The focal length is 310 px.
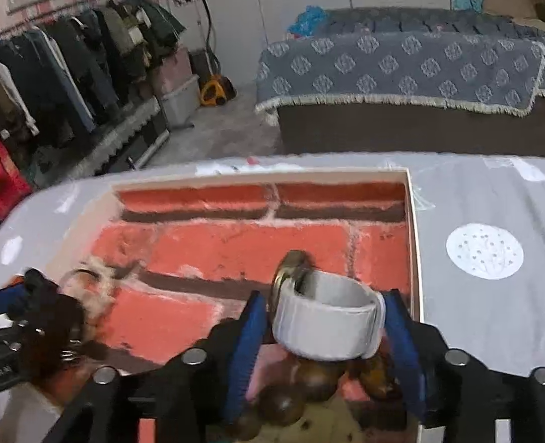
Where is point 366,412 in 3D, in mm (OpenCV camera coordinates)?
(46, 101, 136)

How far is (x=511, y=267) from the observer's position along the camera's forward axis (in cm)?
16.9

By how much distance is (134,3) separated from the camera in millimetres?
1724

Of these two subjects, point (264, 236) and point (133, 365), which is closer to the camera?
point (133, 365)

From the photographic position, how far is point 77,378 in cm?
18.8

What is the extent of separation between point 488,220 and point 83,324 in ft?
1.08

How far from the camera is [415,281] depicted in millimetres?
161

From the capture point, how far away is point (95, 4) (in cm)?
152.0

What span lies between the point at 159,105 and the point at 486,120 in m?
2.45

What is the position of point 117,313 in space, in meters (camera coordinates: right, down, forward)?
(-0.134, 0.076, 0.232)

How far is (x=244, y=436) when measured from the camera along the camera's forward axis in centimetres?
10.6

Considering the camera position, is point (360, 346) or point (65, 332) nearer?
point (360, 346)

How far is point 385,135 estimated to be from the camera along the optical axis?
1277mm

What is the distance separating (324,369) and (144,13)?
8.334 feet

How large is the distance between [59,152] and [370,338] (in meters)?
2.20

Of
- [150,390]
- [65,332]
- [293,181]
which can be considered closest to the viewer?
[150,390]

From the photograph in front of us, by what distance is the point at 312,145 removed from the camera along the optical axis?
1395 mm

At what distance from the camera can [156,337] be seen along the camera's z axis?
0.21m

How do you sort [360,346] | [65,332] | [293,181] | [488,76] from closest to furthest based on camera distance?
[360,346] → [65,332] → [293,181] → [488,76]

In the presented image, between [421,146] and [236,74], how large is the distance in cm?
255.0

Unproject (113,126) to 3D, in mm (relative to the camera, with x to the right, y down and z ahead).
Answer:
(-1129, -644, 1891)

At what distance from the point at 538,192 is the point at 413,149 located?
119.0cm

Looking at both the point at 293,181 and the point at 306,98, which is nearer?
the point at 293,181
